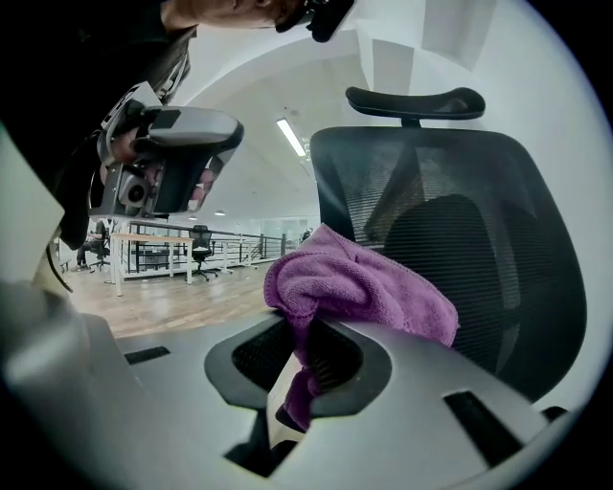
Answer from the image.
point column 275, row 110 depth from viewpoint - 226.0 centimeters
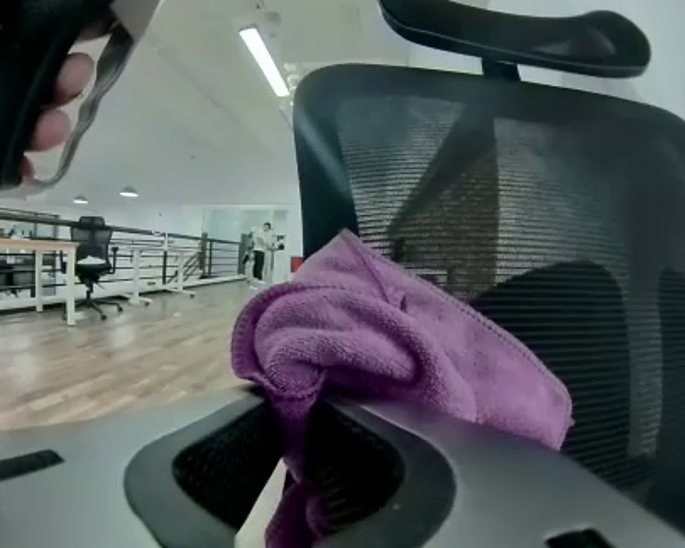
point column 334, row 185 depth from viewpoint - 19.0 centimeters
